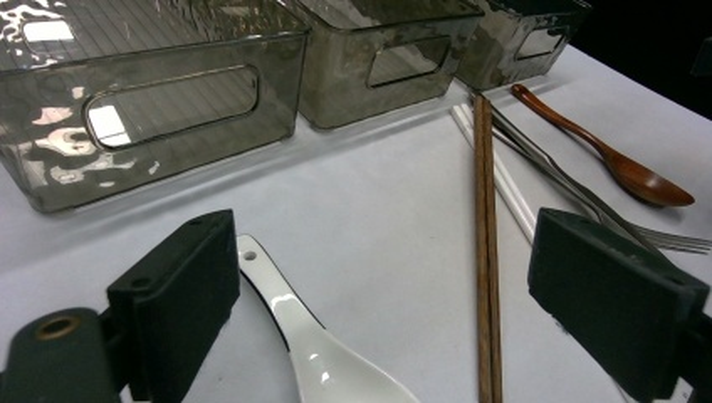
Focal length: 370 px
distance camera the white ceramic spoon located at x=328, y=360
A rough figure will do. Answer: 0.16 metres
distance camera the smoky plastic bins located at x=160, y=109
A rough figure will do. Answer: 0.18 metres
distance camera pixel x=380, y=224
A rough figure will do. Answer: 0.22 metres
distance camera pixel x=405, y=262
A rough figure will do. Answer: 0.21 metres
